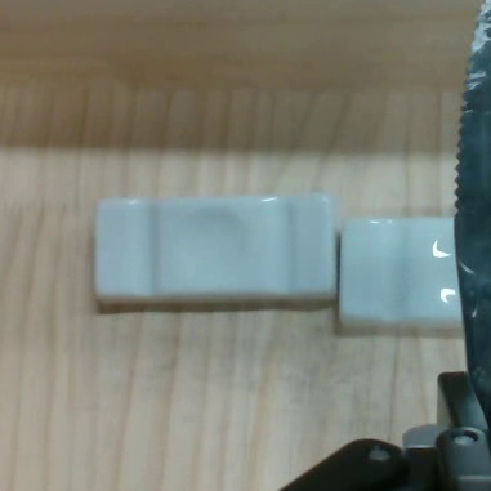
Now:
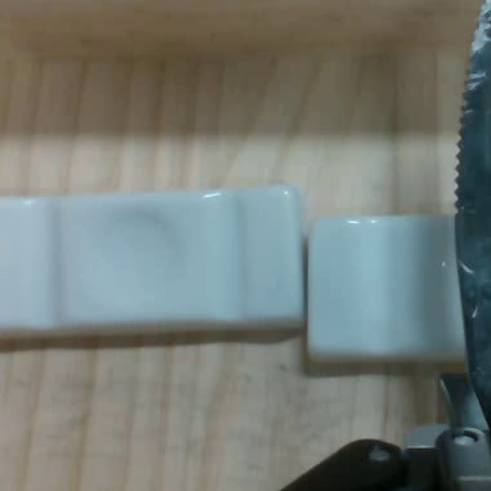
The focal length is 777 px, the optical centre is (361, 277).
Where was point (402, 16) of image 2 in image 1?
[415, 66]
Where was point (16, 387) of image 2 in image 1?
[120, 339]
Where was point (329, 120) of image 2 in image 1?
[357, 142]
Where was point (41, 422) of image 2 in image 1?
[140, 365]
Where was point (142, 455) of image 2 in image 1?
[215, 391]
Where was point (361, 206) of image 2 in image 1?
[380, 210]
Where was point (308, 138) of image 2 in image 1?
[341, 156]
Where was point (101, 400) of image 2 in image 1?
[184, 350]
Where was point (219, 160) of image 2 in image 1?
[273, 171]
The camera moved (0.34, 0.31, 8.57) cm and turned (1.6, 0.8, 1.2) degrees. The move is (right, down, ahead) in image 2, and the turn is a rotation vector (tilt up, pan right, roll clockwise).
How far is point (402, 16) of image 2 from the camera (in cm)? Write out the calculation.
Same point in image 1: (415, 66)
Lens distortion: small
Corrected for the turn = (415, 66) rotated by (-1.6, -0.8, -1.2) degrees = (400, 88)
Disparity in y = 88 − 16 = 72 px
Pixels from centre = 88 − 277 = -189 px
Depth = (focal length × move down − pixels from centre × move ahead) / disparity = (777 × 0.31 − (-189) × 8.57) / 72 = (240.87 − (-1619.73)) / 72 = 1860.6 / 72 = 25.8 cm
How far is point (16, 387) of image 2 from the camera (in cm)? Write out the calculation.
Same point in image 1: (120, 339)
Lens distortion: small
Corrected for the turn = (120, 339) rotated by (-1.6, -0.8, -1.2) degrees = (109, 366)
Disparity in x = 109 − 16 = 93 px
Pixels from centre = 109 − 361 = -252 px
Depth = (focal length × move right − pixels from centre × move ahead) / disparity = (777 × 0.34 − (-252) × 8.57) / 93 = (264.18 − (-2159.64)) / 93 = 2423.82 / 93 = 26.1 cm
